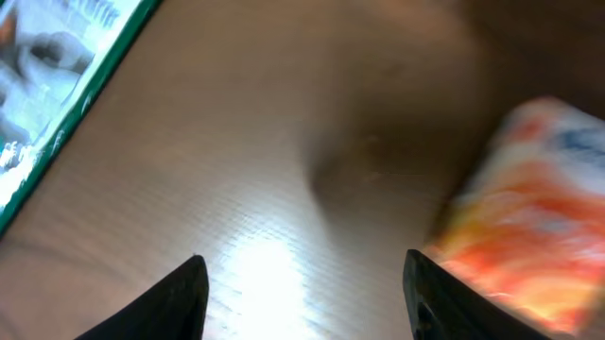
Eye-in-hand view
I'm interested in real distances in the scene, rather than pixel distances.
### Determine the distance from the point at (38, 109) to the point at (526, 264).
~24.2 cm

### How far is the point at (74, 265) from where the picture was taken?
~18.3 cm

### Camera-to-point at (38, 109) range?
~16.5 cm

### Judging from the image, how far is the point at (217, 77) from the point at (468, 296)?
~14.6 cm

